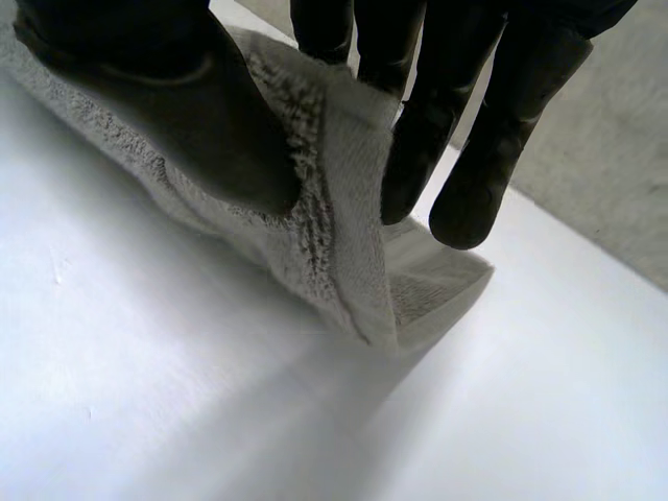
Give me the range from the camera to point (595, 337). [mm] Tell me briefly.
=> The distance between the lens and point (595, 337) is 475 mm.
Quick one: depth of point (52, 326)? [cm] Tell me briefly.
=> Along the camera's viewing axis, point (52, 326) is 33 cm out.
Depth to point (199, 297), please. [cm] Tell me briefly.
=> From the viewpoint of this photo, point (199, 297) is 37 cm away.
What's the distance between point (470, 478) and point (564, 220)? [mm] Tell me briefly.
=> A straight line from point (470, 478) to point (564, 220) would be 451 mm long.
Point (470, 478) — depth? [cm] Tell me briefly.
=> From where the picture was taken, point (470, 478) is about 33 cm away.
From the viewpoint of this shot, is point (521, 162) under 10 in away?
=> No.
